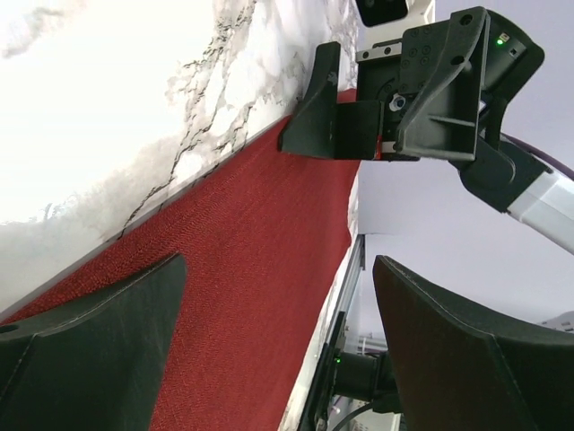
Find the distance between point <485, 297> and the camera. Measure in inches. About 30.3 inches.
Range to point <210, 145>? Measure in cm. 17.5 centimeters.
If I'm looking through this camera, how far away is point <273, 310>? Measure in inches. Somewhere near 10.9 inches.
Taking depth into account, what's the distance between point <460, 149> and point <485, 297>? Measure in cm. Around 65.4 centimeters.
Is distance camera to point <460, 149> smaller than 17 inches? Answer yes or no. yes
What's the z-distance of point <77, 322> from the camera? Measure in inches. 3.2 inches, roughly.
